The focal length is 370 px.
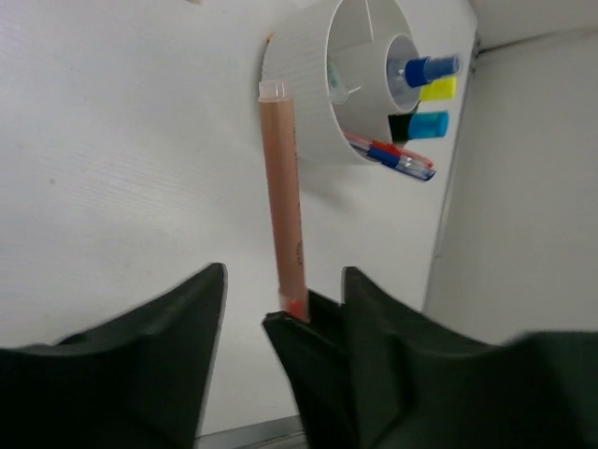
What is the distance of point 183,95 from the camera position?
28.9cm

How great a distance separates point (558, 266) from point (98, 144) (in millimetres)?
704

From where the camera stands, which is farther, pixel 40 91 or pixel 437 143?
pixel 437 143

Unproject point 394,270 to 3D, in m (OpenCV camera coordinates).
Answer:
(0.152, 0.062, 0.557)

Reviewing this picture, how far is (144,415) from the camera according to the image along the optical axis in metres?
0.07

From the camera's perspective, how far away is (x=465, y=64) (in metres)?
0.67

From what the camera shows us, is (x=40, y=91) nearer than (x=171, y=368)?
No

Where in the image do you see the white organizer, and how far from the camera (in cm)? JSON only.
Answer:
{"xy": [318, 112], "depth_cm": 28.7}

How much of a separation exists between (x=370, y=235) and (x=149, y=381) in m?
0.45

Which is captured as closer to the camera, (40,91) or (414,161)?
(40,91)

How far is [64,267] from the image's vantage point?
0.797 ft

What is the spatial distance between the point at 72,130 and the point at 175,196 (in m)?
0.09

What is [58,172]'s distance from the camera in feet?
0.77

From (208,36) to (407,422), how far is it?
31.7 centimetres

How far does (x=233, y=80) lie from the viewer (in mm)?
320

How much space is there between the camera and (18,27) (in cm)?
21.2

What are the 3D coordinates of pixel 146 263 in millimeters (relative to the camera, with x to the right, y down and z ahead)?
(-116, 26, 283)

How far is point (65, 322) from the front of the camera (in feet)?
0.81
